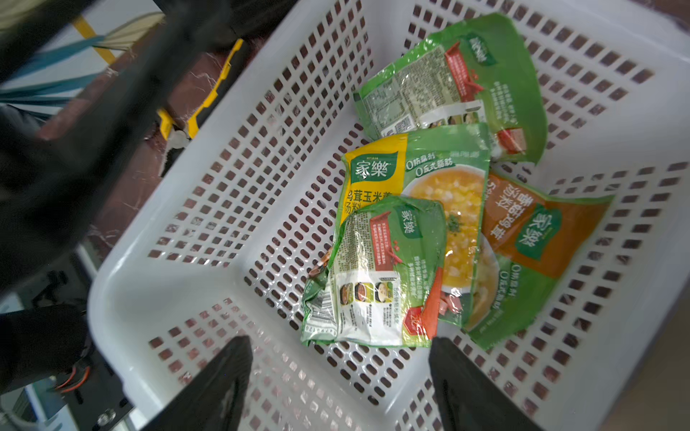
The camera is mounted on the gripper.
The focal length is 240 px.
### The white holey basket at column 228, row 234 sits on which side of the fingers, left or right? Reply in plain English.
Horizontally, the white holey basket is offset from the gripper to the left.

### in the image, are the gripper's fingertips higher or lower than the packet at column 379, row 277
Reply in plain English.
The gripper's fingertips are lower in the image.

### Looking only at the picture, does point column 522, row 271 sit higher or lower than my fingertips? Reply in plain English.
In the picture, point column 522, row 271 appears higher than the fingertips.

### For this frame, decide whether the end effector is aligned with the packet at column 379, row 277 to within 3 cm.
no

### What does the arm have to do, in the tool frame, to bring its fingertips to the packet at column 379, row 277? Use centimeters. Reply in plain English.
The hand-frame displacement from the fingertips to the packet at column 379, row 277 is 3.4 cm right, 5.5 cm down and 10.5 cm forward.

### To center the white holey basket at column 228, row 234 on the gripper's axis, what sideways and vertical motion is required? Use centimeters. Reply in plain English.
The sideways and vertical offset from the gripper's axis to the white holey basket at column 228, row 234 is 10.3 cm left and 2.8 cm down.

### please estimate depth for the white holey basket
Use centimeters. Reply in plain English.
The camera sees the white holey basket at a depth of 22.2 cm.

